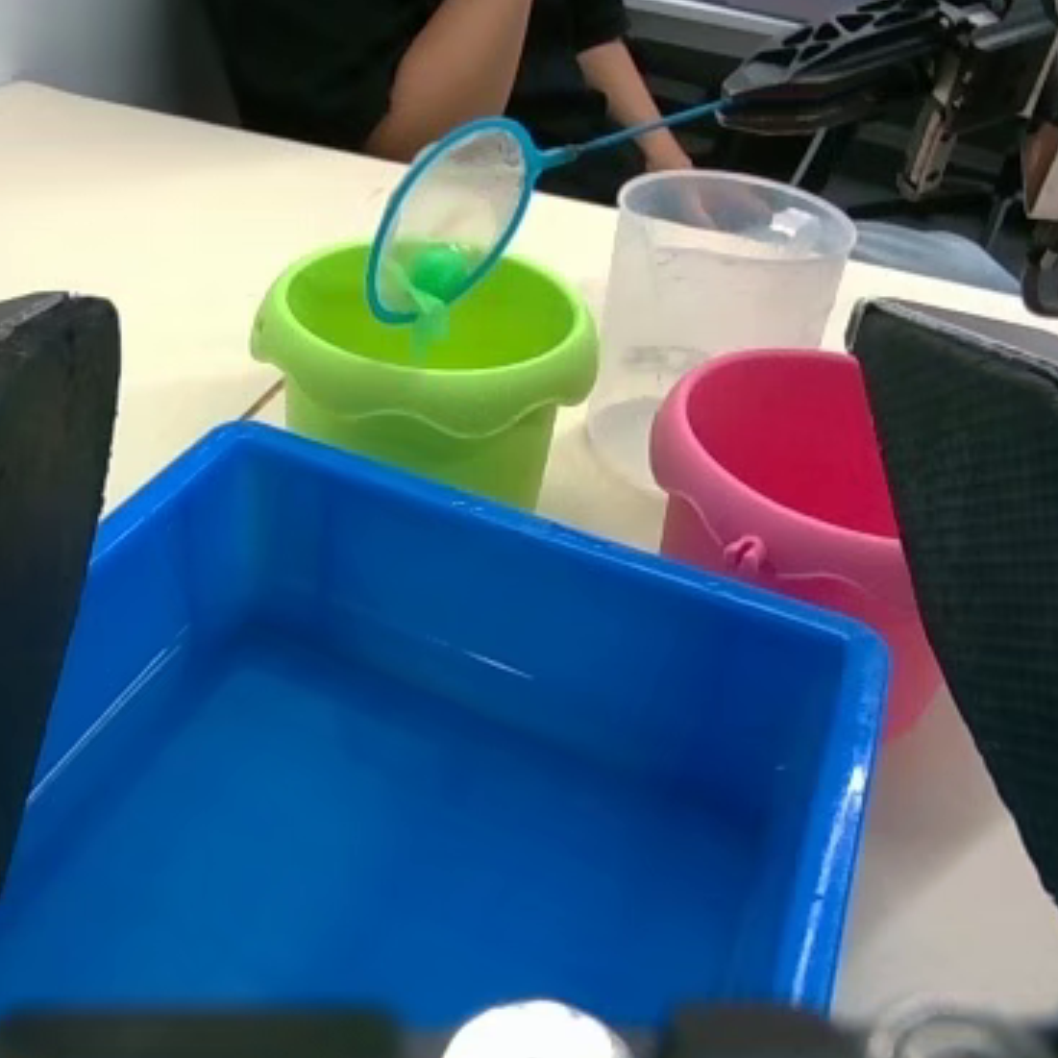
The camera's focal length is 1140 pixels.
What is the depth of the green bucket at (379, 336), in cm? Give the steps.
Physical span ≈ 11.0 cm
Endpoints: (264, 297), (575, 403)
Span in the image = √((575 - 264)² + (403 - 297)²) = 329 px
Distance from the camera = focal length · physical span / span in the image = 1140 · 11.0 / 329 = 38.1 cm
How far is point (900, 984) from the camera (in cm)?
27.7
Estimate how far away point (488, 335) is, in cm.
43.2
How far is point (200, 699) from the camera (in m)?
0.335
